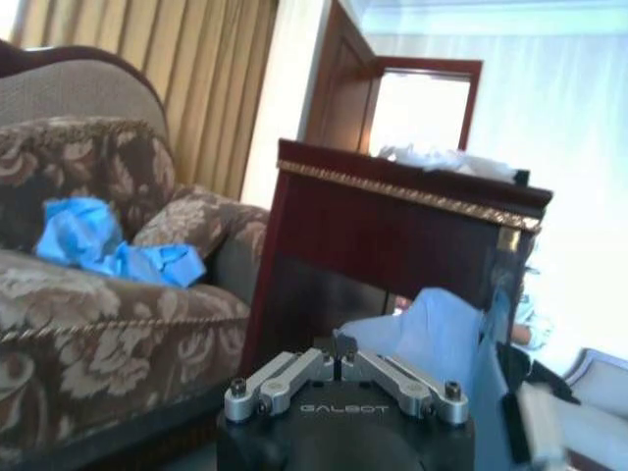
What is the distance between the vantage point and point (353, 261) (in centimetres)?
57.9

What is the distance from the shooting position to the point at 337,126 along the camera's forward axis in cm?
265.7

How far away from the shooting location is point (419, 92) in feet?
9.448

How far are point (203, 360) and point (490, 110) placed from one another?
257.6 cm

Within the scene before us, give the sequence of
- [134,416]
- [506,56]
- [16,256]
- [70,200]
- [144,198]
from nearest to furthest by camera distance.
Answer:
[134,416], [16,256], [70,200], [144,198], [506,56]

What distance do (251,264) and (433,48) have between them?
7.948 ft

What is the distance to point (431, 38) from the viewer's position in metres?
2.828

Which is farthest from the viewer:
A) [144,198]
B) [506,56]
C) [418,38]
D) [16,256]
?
[418,38]

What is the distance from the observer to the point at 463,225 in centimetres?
50.2

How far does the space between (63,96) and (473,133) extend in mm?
2659

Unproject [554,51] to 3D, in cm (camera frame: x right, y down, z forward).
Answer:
(176.5, -104.1, 236.6)

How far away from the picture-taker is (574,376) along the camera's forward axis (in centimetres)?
212.2

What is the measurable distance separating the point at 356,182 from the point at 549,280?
228.7 centimetres

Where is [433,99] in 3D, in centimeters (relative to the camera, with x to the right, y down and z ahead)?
(101.7, -91.7, 281.7)

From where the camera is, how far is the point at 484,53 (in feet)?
8.554

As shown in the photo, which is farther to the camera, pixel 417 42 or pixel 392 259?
pixel 417 42

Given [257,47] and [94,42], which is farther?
[257,47]

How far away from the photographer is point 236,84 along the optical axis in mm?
2990

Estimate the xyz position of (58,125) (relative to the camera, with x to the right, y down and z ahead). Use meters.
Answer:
(-0.941, -0.306, 1.150)

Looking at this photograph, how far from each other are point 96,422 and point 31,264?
38.5cm

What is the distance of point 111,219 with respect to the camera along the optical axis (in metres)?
1.129

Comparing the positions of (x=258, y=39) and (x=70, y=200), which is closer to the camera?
(x=70, y=200)

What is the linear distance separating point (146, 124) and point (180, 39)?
1274 mm
